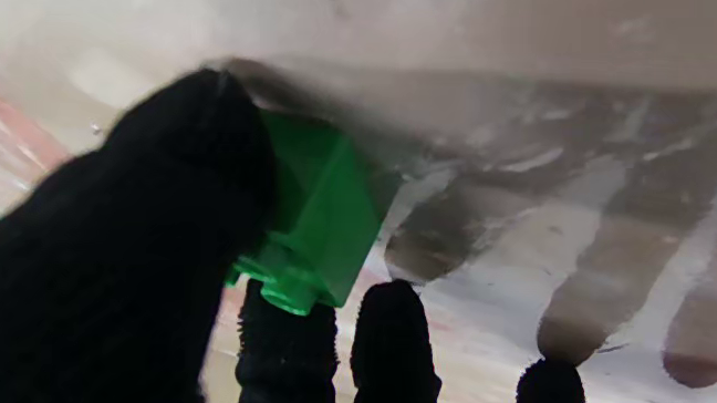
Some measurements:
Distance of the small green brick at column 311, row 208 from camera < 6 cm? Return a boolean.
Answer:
false
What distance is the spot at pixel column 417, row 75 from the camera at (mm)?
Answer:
I'd say 84 mm.
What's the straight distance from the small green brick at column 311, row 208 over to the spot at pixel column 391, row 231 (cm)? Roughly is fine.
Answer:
4 cm
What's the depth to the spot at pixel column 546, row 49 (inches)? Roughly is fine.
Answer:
Roughly 3 in from the viewpoint.
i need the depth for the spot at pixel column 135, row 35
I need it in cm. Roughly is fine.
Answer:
Somewhere near 11 cm.
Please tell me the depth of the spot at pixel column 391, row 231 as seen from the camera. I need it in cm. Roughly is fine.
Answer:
Its depth is about 13 cm.
